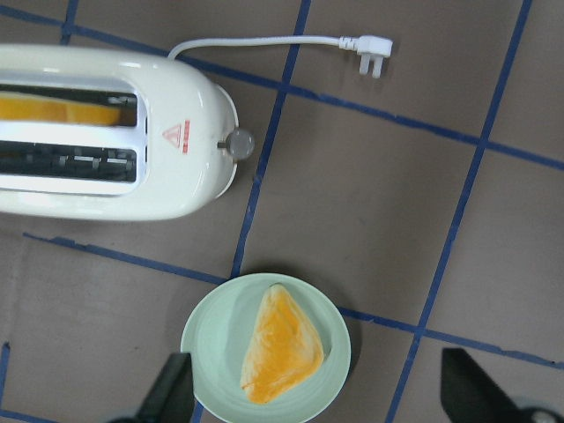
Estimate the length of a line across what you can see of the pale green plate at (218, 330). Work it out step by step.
Physical span ≈ 19.5 cm
Edges: (181, 348), (350, 348)
Apparent span = 350 − 181 = 169 px
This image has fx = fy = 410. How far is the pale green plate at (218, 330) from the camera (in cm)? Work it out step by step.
Distance from the camera = focal length × physical span / apparent span = 410 × 19.5 / 169 = 47.3 cm
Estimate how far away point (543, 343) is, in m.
0.502
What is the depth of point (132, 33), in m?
0.435
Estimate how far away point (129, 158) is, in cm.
31.3
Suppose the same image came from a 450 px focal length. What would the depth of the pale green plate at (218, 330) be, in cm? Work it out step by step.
Distance from the camera = focal length × physical span / apparent span = 450 × 19.5 / 169 = 51.9 cm
